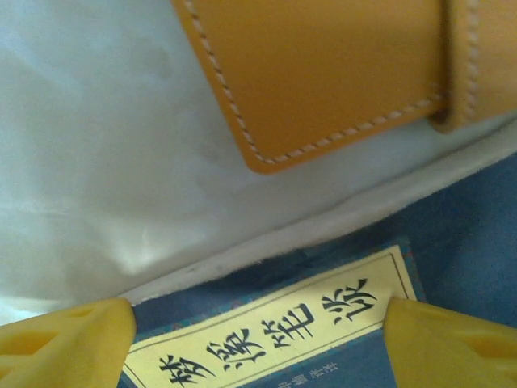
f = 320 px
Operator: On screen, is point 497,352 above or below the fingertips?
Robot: below
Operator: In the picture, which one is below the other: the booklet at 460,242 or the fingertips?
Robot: the fingertips
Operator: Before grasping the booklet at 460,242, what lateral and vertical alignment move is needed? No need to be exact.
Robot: 2 inches to the right, then 1 inch up
